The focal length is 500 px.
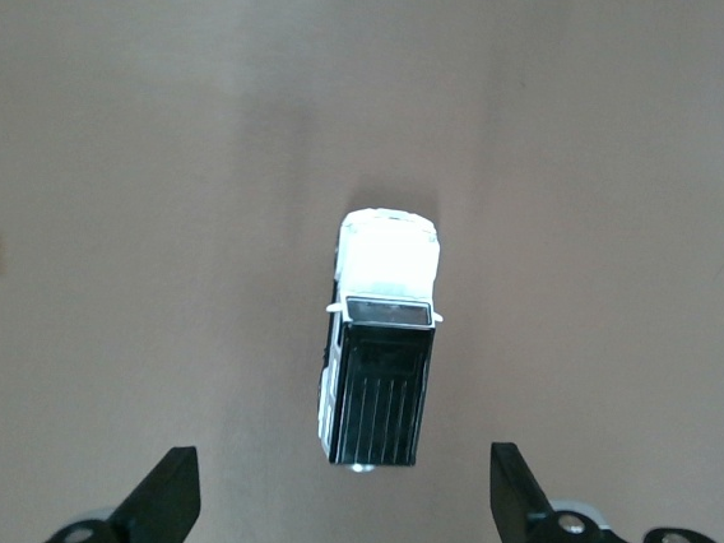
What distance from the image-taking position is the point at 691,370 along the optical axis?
1.007 ft

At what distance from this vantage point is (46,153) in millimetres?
240

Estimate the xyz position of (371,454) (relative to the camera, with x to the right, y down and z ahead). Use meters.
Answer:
(0.005, 0.089, 0.240)

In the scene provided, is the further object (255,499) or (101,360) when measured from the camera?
(255,499)

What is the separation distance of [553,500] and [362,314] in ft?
0.628

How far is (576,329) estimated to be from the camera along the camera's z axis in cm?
29.2

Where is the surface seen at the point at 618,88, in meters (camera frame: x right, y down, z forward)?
(0.144, -0.103, 0.270)

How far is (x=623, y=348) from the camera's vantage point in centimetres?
29.8

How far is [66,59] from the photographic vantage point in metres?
0.234

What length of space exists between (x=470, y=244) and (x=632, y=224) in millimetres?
100

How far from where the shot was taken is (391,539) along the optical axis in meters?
0.299

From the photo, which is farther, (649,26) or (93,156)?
(649,26)

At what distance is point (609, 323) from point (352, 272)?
0.546 feet

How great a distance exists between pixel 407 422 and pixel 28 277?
0.200 metres

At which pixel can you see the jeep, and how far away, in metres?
(383, 342), 0.232 metres

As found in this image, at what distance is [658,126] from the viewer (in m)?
0.276

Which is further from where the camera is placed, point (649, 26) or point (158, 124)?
point (649, 26)

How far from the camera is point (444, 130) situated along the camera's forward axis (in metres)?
0.262
